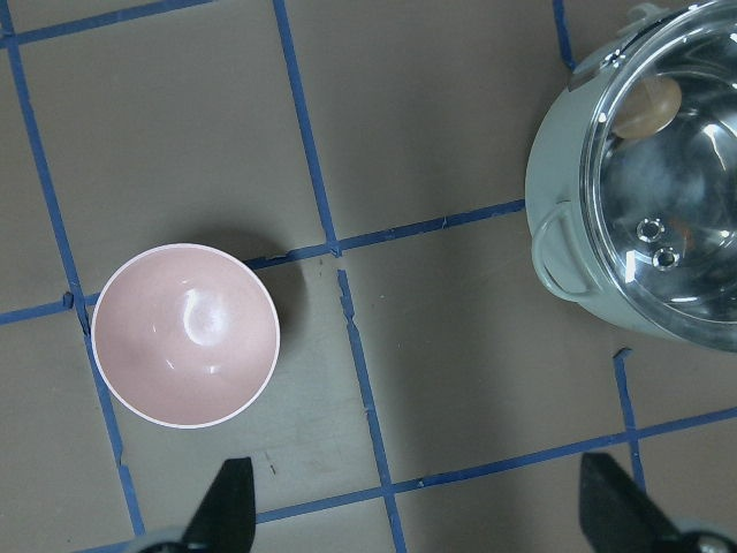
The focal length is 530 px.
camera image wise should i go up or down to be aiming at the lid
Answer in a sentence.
Judging by the wrist camera, the tool tip reaches alignment with the lid by moving up.
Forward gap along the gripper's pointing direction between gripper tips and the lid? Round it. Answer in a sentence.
The remaining forward travel before the fingers are even with the lid is 31 cm.
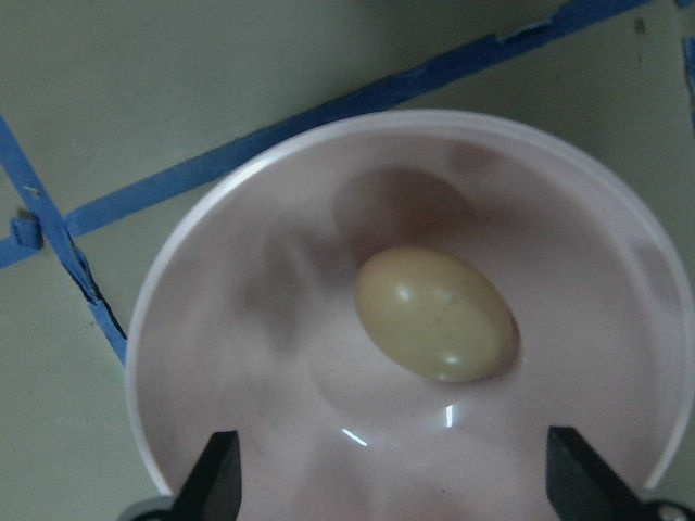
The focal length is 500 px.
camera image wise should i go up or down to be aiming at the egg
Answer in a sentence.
Judging by the wrist camera, the tool tip reaches alignment with the egg by moving up.
